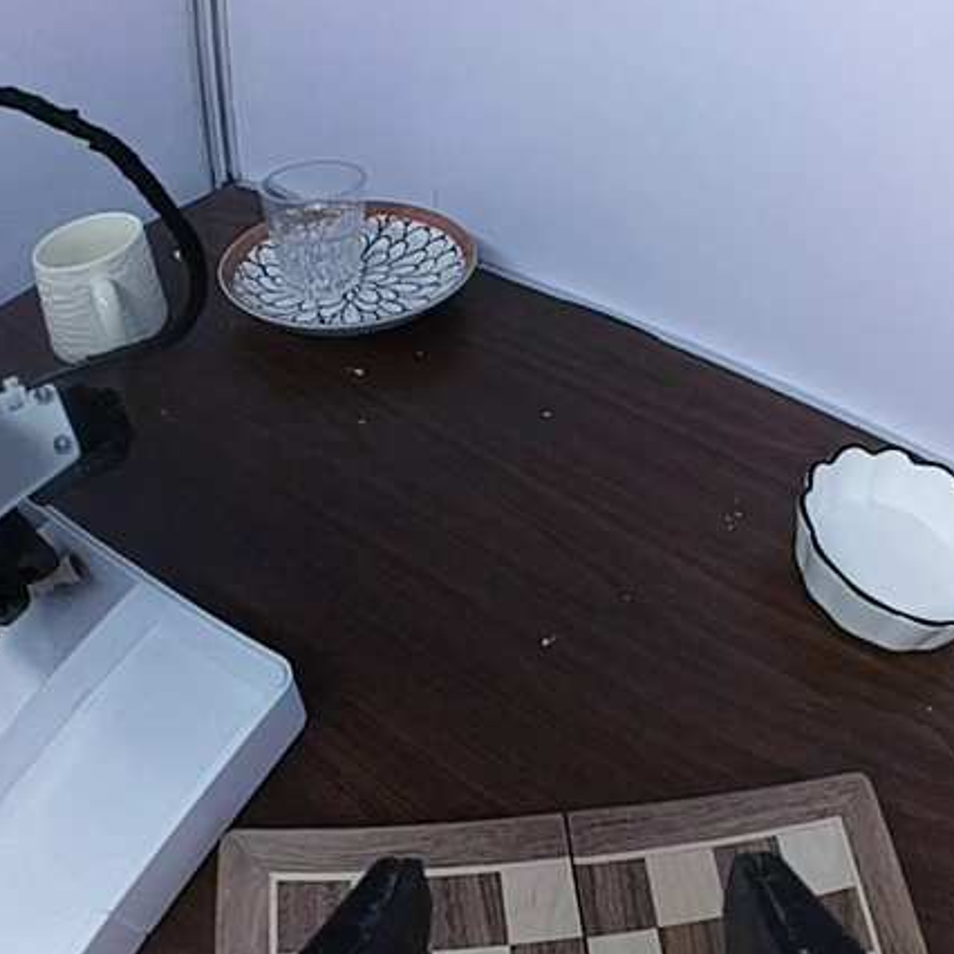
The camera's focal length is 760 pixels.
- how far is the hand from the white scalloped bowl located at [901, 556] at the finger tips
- It's 407 millimetres.
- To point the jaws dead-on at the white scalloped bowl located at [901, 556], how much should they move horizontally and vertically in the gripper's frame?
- It's 206 millimetres right and 128 millimetres down.
